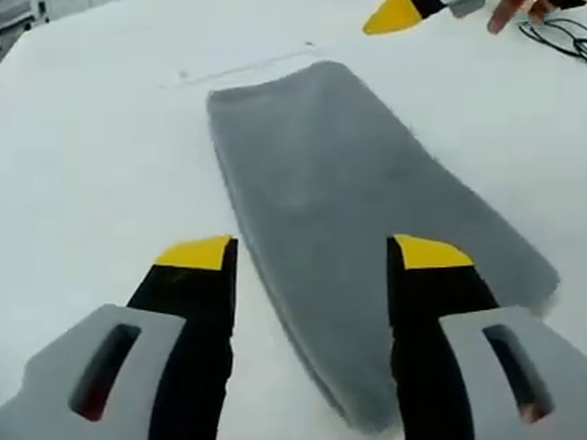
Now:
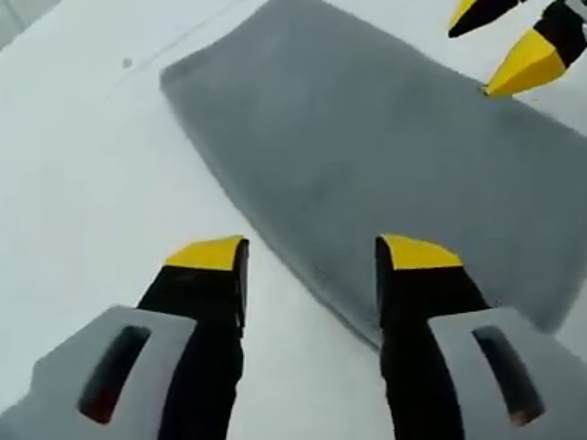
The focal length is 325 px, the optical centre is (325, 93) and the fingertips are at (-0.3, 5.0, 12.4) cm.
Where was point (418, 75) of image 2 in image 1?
[415, 164]
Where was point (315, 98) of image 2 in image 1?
[327, 159]
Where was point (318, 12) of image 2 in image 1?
[353, 89]
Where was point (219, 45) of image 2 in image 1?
[263, 88]
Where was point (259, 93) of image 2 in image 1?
[286, 142]
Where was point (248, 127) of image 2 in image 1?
[267, 164]
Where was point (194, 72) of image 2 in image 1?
[237, 104]
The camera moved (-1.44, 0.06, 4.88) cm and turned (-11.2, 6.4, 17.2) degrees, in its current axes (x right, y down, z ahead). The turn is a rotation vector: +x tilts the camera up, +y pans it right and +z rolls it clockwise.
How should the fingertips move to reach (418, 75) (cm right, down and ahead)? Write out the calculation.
Same point in image 1: (415, 164)
Lens distortion: too large to triangulate
Depth ≈ 24.7 cm
Right of the camera = (x - centre x) * depth / focal length = (418 - 325) * 24.7 / 325 = 7.1 cm
Down from the camera = (y - centre y) * depth / focal length = (75 - 93) * 24.7 / 325 = -1.4 cm
From the fingertips = (right, down, depth) - fingertips = (7.1, -1.4, 24.7) - (-0.3, 5.0, 12.4) = (7.4, -6.4, 12.3) cm
Between the fingers? no
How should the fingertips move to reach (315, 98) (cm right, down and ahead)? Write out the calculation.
Same point in image 1: (327, 159)
Lens distortion: small
Without the rotation = (327, 159) rotated by (11.2, -6.4, -17.2) degrees = (301, 97)
Parallax in x = 301 - 315 = -14 px
Pixels from centre = 301 - 325 = -24 px
Depth = (focal length * move right - pixels from centre * move ahead) / parallax = (325 * (-1.44) - (-24) * 4.88) / (-14) = (-468 - (-117.12)) / (-14) = -350.88 / (-14) = 25.1 cm
Right of the camera = (x - centre x) * depth / focal length = (315 - 325) * 25.1 / 325 = -0.8 cm
Down from the camera = (y - centre y) * depth / focal length = (98 - 93) * 25.1 / 325 = 0.4 cm
From the fingertips = (right, down, depth) - fingertips = (-0.8, 0.4, 25.1) - (-0.3, 5.0, 12.4) = (-0.5, -4.6, 12.7) cm
Between the fingers? no
